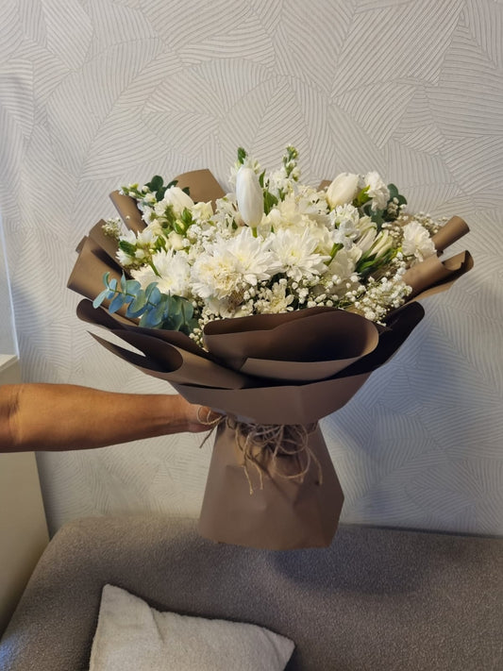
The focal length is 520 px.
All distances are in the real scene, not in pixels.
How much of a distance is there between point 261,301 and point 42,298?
28.9 inches

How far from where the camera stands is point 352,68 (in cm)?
97

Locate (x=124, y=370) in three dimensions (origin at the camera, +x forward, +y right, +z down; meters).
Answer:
(1.23, -0.30, 0.08)

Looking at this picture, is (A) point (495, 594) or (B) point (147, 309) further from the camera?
(A) point (495, 594)

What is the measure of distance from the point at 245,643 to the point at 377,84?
1119 millimetres

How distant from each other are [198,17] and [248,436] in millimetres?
777

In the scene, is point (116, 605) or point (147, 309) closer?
point (147, 309)

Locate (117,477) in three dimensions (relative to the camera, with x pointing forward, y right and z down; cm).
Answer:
(135, -35, 37)

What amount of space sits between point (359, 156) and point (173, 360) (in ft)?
2.01

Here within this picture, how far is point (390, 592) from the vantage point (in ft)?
3.65

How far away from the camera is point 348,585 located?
1130 mm

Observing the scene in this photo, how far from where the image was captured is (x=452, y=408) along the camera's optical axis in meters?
1.16

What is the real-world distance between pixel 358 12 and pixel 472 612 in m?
1.19

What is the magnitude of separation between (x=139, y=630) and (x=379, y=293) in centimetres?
86

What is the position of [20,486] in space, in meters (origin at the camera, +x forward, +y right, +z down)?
(1.25, -0.56, 0.36)

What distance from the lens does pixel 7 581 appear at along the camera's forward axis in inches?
47.0

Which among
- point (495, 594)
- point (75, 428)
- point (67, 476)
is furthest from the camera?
point (67, 476)

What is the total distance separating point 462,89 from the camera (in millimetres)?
958

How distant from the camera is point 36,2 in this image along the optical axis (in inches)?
39.1

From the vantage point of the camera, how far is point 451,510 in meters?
1.26

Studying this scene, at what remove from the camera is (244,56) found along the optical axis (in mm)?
989

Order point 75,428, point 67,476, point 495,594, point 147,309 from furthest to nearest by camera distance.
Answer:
point 67,476 → point 495,594 → point 75,428 → point 147,309

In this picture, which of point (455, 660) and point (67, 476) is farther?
point (67, 476)
